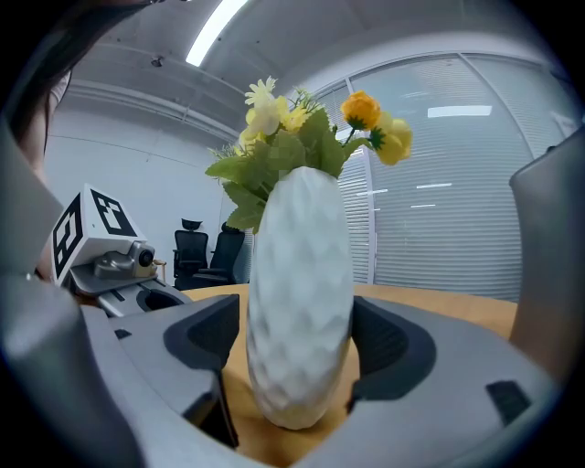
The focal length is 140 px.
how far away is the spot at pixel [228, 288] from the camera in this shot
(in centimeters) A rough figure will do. 44cm
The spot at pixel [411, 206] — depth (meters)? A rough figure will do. 0.56m
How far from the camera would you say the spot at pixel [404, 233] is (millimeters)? 573mm
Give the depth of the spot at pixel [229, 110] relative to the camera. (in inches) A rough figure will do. 81in
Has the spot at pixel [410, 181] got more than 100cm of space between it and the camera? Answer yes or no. no
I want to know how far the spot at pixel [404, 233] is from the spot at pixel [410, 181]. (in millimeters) 272mm
